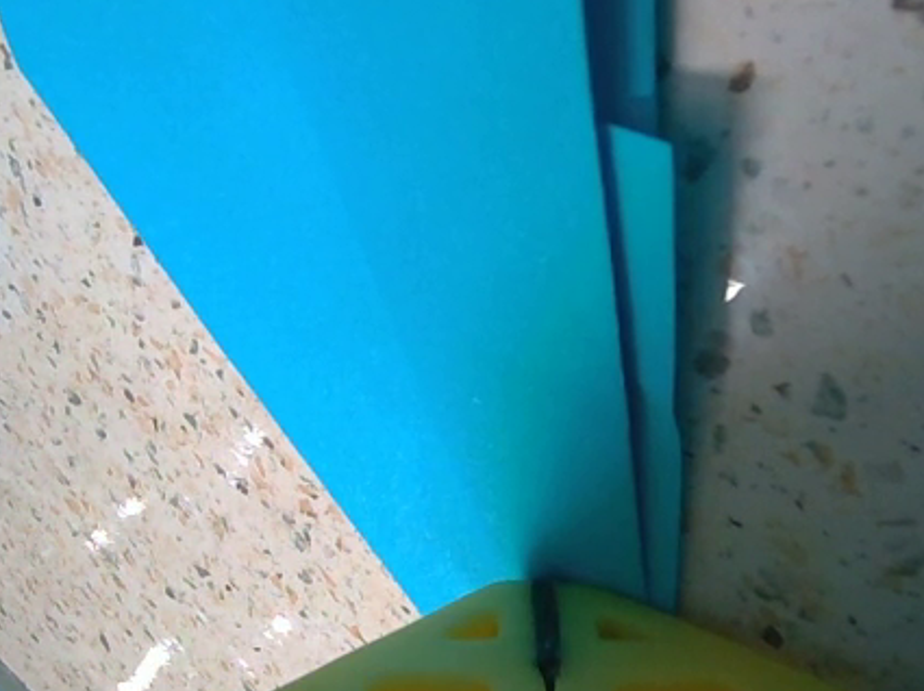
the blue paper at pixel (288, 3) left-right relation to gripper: left
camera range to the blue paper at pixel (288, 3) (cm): 8
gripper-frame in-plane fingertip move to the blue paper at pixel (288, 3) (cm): 3 left / 6 up
